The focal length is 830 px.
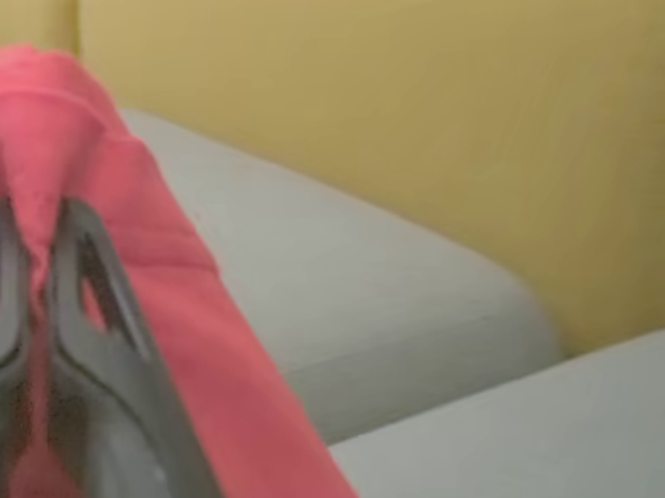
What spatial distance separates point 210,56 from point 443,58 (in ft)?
1.397

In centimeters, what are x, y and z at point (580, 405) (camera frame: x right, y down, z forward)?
(13.4, 8.8, 56.1)

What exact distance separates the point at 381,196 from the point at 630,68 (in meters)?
0.297

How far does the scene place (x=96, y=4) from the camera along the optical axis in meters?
1.480

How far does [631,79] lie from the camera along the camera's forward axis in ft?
2.575

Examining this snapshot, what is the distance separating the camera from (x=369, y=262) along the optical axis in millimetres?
787

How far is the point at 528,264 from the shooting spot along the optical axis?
0.880 metres

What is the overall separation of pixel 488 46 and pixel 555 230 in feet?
0.592

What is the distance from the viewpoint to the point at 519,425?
53.3 cm

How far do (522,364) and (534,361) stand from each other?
16mm

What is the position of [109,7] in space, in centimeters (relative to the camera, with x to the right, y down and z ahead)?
(-37.9, -43.3, 143.9)

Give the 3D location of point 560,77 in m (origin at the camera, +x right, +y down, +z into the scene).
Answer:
(0.191, -0.153, 0.822)

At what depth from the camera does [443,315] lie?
0.764 m

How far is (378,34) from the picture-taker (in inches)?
38.12

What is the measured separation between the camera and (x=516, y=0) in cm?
84.0

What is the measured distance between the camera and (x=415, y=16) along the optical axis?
925mm
